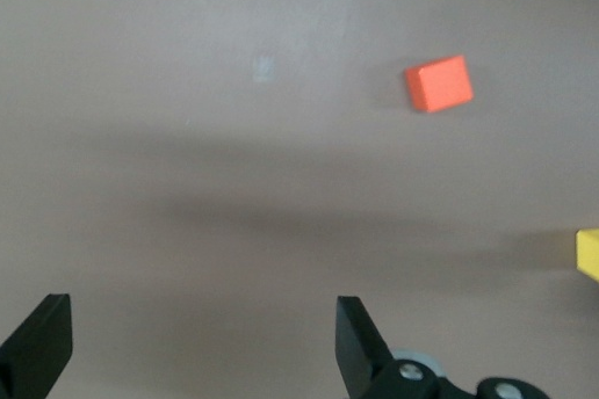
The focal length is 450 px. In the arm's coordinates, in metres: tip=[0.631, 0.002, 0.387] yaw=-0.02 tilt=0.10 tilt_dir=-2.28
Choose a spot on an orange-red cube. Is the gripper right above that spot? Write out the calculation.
Orange-red cube: at (440, 85)
Where the gripper would land: (245, 133)
Offset right in the image ≈ 0.215 m
Offset up in the image ≈ 0.059 m
Image right, in the arm's axes = (cos(yaw), sin(yaw)) = (cos(-0.02), sin(-0.02)) = (1.000, -0.020)
Image up, in the arm's axes = (-sin(yaw), cos(yaw)) = (0.020, 1.000)
Move = offset right · image right + offset up · image up = 0.215 · (1.000, -0.020) + 0.059 · (0.020, 1.000) = (0.216, 0.055) m
Goal = tip + move = (0.631, 0.002) + (0.216, 0.055) = (0.847, 0.057) m
Distance to move = √(0.216² + 0.055²) = 0.223 m
Lined up (within 0.02 m)? 0.223 ≥ 0.02, so no
